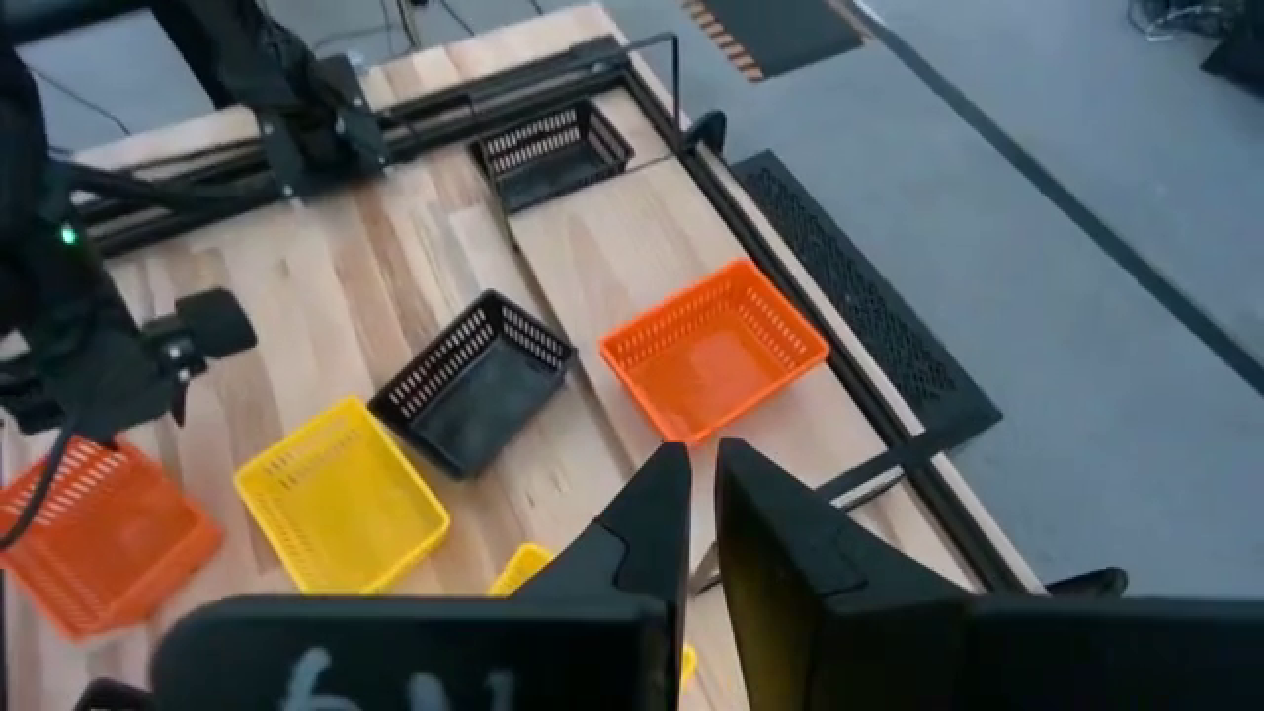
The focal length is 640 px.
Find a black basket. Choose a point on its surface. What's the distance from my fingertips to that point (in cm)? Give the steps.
Where the fingertips would meet: at (703, 465), depth ≈ 10.9 cm
Black basket: at (563, 149), depth ≈ 75.9 cm
Ahead = object depth - fingertip depth = 75.9 - 10.9 = 65.0 cm
Right of the fingertips ≈ -10.4 cm
Down from the fingertips ≈ -26.8 cm
Total distance = √(ahead² + right² + down²) = √(65.0² + (-10.4)² + (-26.8)²) = 71.1 cm
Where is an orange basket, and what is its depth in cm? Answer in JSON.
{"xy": [121, 540], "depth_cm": 53.8}
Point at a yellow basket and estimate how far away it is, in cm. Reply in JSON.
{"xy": [348, 512], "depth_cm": 54.7}
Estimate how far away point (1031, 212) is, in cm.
183.3
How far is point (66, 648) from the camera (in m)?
0.503
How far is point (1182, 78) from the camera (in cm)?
211.3
